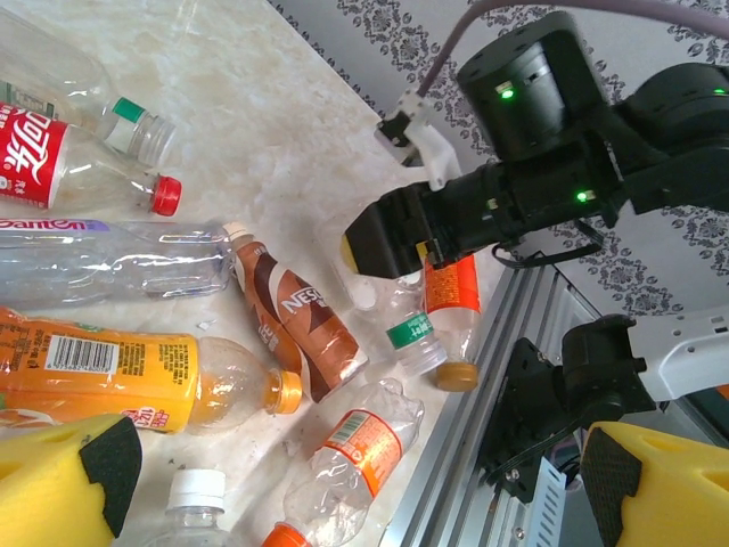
point (285, 389) z-depth (metres) = 0.311
straight-line distance the orange juice bottle seen at (125, 370) to point (336, 52) (metres) = 0.638
point (687, 364) distance from lens (metres) = 0.367
